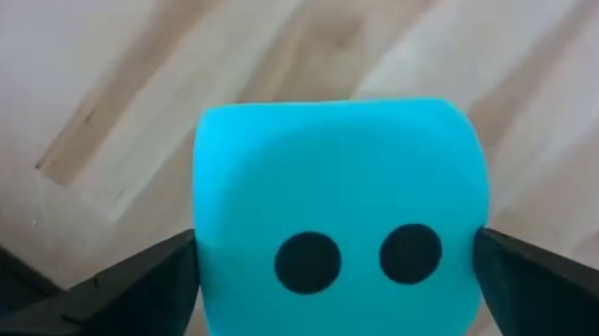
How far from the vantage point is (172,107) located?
0.17 m

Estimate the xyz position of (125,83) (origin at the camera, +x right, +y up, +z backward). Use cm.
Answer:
(-7.4, 3.6, -16.7)

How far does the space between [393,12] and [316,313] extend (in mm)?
123

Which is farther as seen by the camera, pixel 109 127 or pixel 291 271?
pixel 109 127

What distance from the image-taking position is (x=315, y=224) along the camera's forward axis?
96mm

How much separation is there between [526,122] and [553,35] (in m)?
0.04

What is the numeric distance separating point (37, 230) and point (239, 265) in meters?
0.14

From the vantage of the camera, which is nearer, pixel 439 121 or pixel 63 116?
pixel 439 121

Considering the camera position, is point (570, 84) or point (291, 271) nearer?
point (291, 271)

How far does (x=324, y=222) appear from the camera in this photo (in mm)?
96

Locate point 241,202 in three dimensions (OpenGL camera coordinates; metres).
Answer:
(-0.014, -0.008, -0.094)

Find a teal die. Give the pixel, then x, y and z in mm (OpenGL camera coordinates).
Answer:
[336,254], at (9, -22, -97)

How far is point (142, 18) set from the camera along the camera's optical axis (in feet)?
0.53

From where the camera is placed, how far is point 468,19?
0.16 meters

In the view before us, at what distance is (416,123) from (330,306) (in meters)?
0.05

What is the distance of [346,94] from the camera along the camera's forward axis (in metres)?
0.17

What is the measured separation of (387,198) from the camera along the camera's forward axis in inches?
3.80

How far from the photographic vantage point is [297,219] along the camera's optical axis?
9.5 centimetres
